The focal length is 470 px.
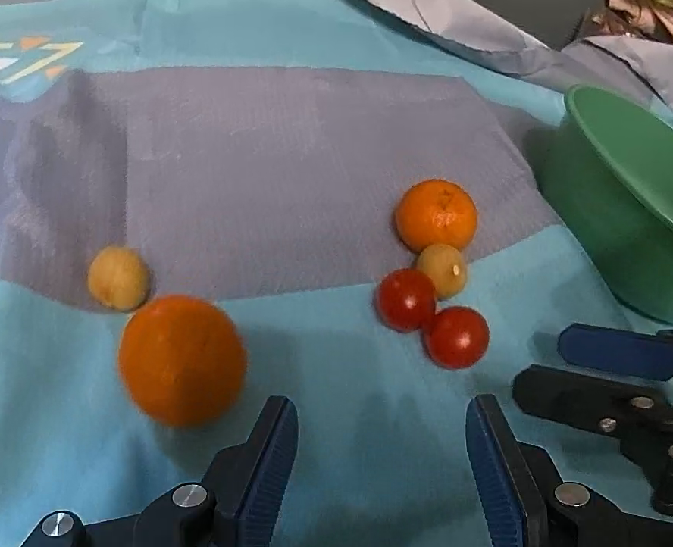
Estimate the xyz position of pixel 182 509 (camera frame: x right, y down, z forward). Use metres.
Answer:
(-0.029, 0.041, 0.073)

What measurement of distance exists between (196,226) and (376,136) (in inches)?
5.20

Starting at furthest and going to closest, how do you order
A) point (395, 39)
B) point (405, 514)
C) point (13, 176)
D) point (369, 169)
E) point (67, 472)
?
point (395, 39) > point (369, 169) > point (13, 176) > point (405, 514) > point (67, 472)

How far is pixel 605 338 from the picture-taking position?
169 millimetres

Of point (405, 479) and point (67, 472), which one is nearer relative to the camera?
point (67, 472)

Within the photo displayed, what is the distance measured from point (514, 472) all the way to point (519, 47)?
1.790 feet

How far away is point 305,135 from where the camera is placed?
27.7cm

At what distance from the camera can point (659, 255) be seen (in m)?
0.22

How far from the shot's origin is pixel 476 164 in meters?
0.28

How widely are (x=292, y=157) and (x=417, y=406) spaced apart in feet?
0.52

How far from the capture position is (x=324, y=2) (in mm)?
448

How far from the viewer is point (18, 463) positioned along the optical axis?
115mm

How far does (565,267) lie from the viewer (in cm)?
23.0

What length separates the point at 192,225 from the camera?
0.728 ft

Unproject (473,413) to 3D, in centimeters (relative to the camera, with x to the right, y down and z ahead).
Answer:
(3.3, 3.4, 10.6)

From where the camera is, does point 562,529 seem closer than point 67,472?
Yes

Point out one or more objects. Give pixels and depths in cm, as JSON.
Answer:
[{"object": "small tan fruit", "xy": [119, 279], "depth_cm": 17.2}]
